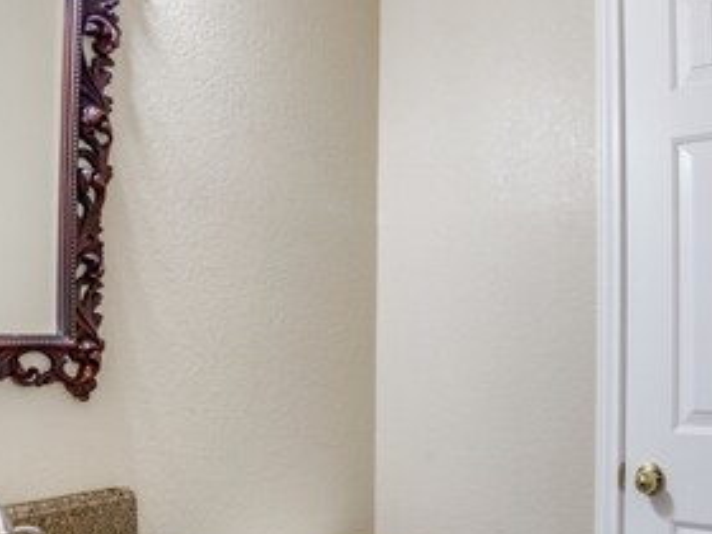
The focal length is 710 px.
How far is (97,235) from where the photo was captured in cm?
128

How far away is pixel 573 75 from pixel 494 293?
537 mm

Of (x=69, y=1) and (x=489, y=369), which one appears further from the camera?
(x=489, y=369)

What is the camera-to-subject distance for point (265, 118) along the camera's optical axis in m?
1.65

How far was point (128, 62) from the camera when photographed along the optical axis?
1391 mm

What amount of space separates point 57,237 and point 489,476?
3.55 feet

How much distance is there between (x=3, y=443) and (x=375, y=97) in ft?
4.19

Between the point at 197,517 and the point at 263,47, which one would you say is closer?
the point at 197,517

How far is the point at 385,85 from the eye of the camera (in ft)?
6.61

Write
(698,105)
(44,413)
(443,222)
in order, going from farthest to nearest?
(443,222)
(698,105)
(44,413)

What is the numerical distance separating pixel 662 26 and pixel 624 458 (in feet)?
3.09

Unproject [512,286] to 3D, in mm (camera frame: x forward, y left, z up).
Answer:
(1710, -386, -53)

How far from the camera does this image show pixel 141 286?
1.36 meters

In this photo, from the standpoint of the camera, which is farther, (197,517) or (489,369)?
(489,369)

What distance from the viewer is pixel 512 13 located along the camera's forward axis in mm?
1811

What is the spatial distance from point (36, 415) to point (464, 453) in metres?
0.98

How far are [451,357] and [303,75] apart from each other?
29.9 inches

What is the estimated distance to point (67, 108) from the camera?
50.0 inches

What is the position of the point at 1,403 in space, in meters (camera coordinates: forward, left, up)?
(1.15, 0.54, -0.22)

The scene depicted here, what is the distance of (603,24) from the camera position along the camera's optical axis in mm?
1638

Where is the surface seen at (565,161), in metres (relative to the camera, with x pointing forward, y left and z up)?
(1.68, -0.50, 0.24)

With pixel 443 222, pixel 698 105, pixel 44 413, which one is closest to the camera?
pixel 44 413

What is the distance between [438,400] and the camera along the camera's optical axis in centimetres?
179
